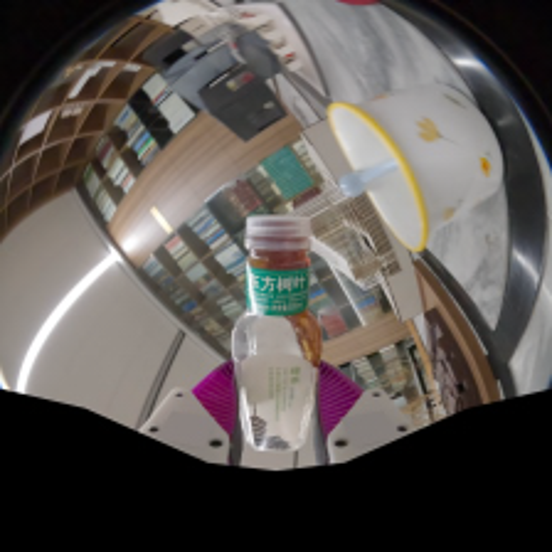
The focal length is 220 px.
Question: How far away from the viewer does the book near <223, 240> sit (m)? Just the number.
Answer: 2.153

